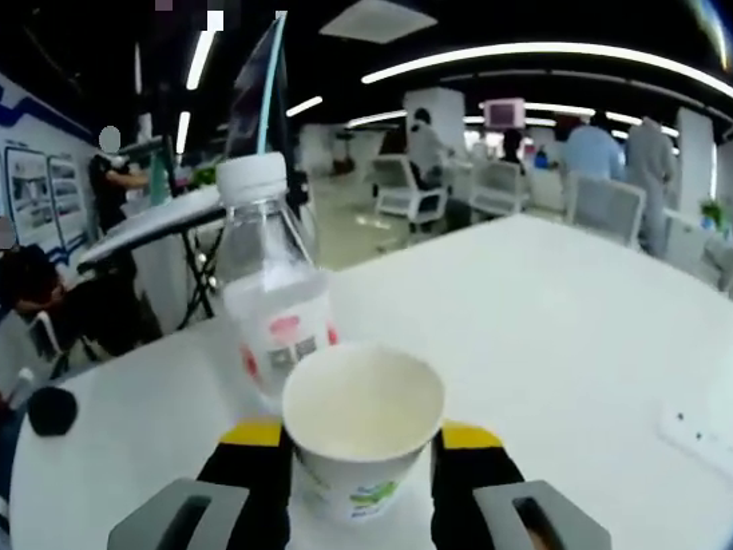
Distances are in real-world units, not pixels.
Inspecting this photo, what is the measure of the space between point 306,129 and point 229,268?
524.6 cm

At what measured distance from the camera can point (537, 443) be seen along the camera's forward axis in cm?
14.6

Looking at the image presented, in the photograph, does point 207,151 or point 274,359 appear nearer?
point 274,359

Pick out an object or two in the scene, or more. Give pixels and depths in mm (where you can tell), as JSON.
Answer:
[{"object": "white paper cup", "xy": [361, 426], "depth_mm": 86}, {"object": "clear plastic water bottle", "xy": [269, 308]}]

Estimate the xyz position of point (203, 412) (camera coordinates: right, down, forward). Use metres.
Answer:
(-0.136, 0.113, 0.189)

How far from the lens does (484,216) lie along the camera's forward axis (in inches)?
98.27

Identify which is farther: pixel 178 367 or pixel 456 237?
pixel 456 237

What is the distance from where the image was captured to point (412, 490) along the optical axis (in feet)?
0.43

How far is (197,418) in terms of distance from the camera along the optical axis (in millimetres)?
183

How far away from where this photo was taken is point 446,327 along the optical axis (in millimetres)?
287

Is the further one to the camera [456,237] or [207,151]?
[207,151]

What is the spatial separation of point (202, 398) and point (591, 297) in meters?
0.49

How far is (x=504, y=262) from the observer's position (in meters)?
0.43

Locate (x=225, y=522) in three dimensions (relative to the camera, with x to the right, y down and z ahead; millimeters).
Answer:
(-32, 55, 40)

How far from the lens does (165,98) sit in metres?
0.88

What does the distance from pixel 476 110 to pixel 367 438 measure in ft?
18.76

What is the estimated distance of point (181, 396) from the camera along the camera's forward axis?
203 mm

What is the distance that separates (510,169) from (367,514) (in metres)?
2.56
